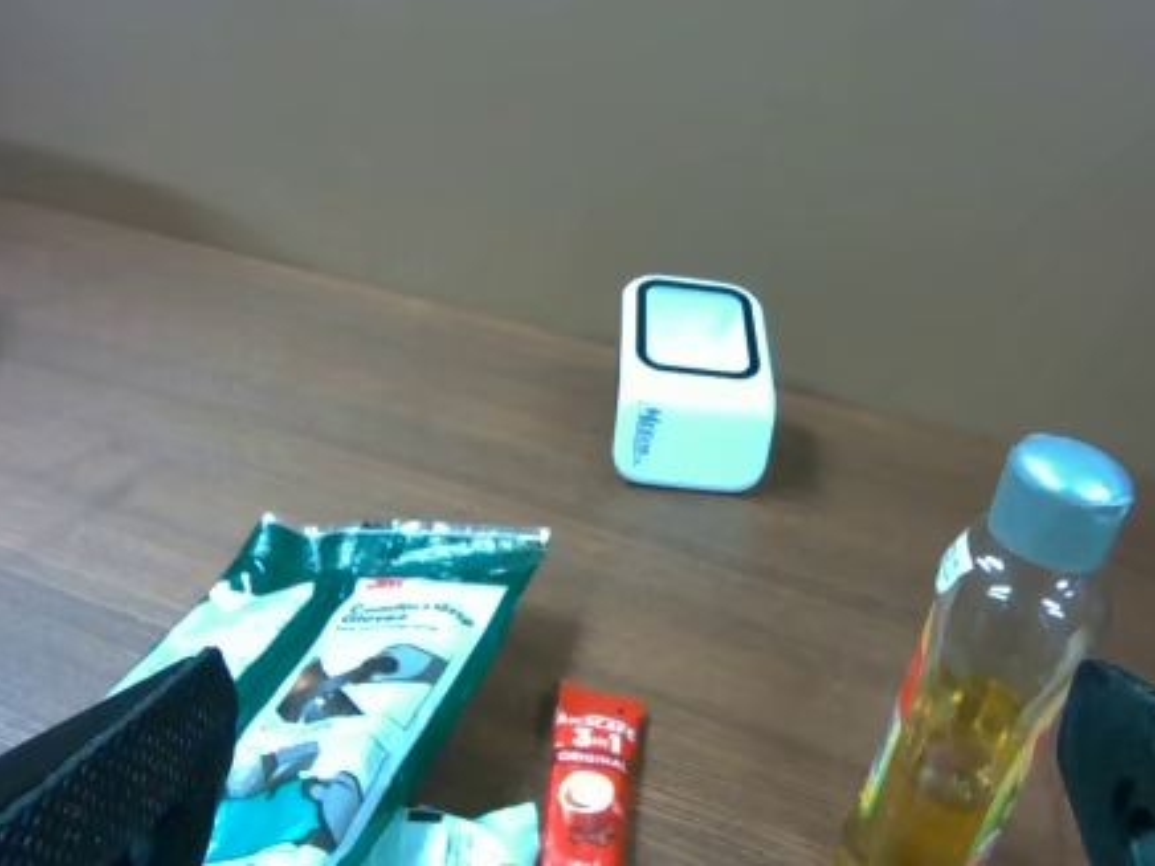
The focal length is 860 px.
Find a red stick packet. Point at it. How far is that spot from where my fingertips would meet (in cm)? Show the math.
Where the fingertips would meet: at (646, 702), depth ≈ 9.5 cm
Red stick packet: at (594, 729), depth ≈ 31.2 cm
Ahead = object depth - fingertip depth = 31.2 - 9.5 = 21.7 cm
Right of the fingertips ≈ -1.9 cm
Down from the fingertips ≈ 9.0 cm
Total distance = √(ahead² + right² + down²) = √(21.7² + (-1.9)² + 9.0²) = 23.6 cm
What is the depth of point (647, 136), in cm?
60.8
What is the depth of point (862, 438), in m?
0.587
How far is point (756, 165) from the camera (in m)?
0.593
